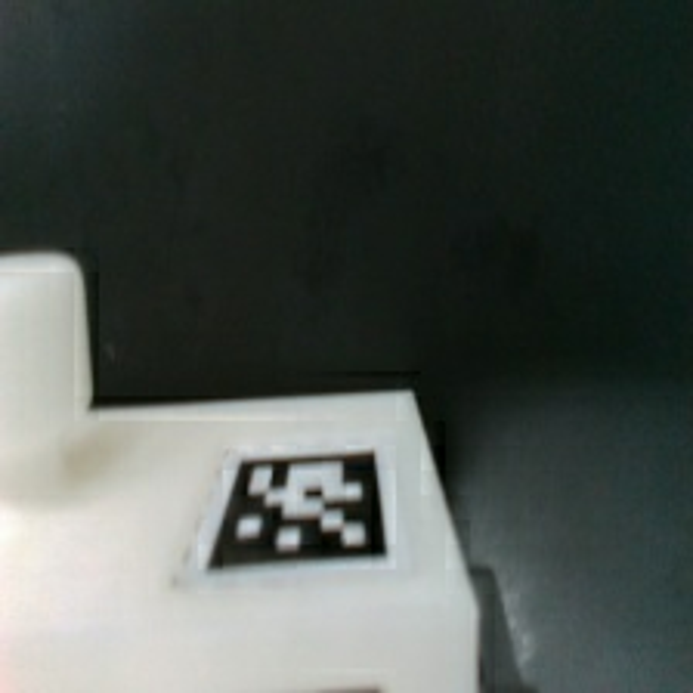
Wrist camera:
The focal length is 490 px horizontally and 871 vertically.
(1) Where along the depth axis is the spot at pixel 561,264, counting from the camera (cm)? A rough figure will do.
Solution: 9cm, roughly.
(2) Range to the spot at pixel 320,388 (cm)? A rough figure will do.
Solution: Estimated at 10cm.
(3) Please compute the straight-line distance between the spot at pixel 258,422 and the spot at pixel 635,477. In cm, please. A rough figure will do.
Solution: Somewhere around 7cm.
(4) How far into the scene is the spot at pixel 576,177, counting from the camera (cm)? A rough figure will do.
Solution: Its depth is about 9cm.
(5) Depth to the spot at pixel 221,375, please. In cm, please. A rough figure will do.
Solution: Approximately 10cm.
